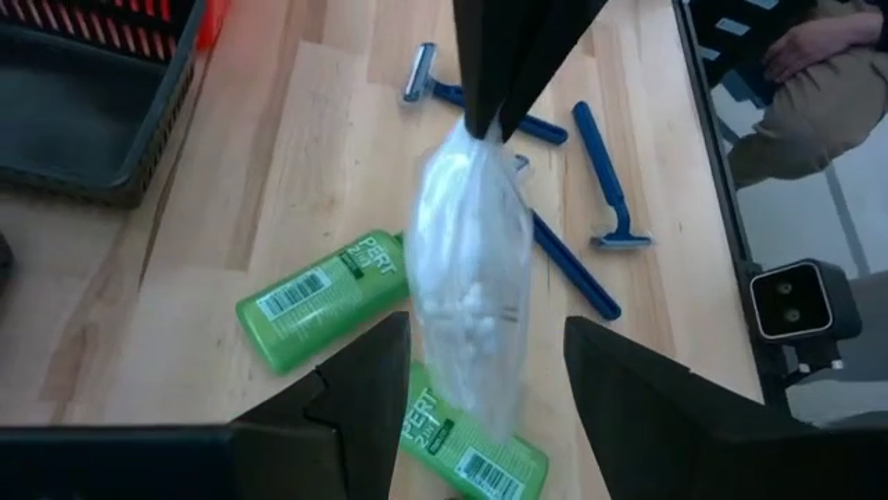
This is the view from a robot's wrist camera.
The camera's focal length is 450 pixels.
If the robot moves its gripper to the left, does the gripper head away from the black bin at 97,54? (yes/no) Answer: No.
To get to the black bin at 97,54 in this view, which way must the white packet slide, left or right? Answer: left
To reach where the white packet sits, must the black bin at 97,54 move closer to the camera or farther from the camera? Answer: closer
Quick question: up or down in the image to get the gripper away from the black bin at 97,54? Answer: down
